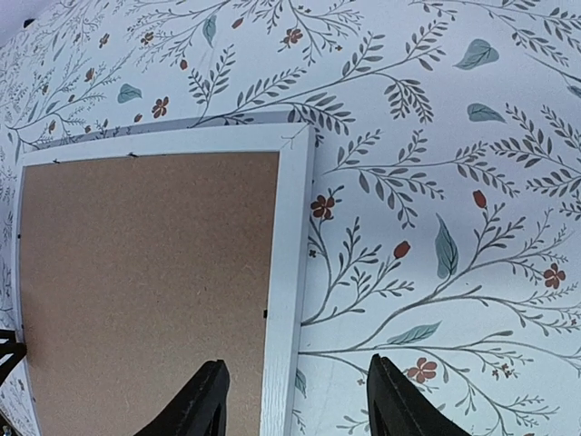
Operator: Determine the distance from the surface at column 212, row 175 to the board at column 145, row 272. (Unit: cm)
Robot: 8.0 cm or so.
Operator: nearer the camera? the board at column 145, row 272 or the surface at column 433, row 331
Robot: the surface at column 433, row 331
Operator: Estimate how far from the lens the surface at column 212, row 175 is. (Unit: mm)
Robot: The depth is 176 mm.
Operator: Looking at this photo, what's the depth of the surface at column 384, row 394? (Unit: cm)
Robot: About 7.9 cm.
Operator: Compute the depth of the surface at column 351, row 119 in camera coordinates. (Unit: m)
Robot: Looks like 0.164 m.
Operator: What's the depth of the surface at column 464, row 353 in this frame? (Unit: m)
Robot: Roughly 0.138 m.
